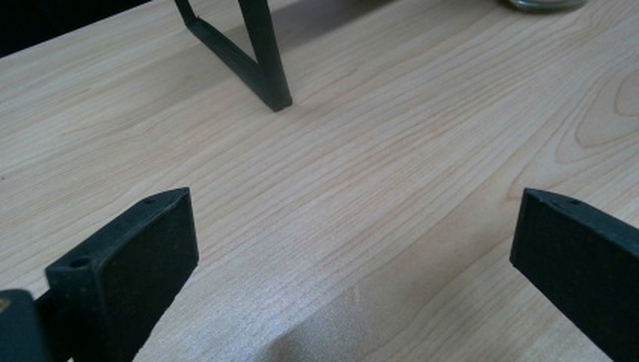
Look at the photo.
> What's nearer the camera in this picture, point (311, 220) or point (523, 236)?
Point (523, 236), by the look of it.
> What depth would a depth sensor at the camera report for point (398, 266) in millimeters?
119 mm.
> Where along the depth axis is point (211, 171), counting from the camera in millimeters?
It's roughly 172 mm from the lens.
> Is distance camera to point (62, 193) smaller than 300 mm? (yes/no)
yes
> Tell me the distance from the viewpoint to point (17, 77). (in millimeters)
About 315 mm from the camera.
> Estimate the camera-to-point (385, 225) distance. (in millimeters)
I'd say 131 mm.
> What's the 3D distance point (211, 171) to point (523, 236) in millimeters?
142 mm
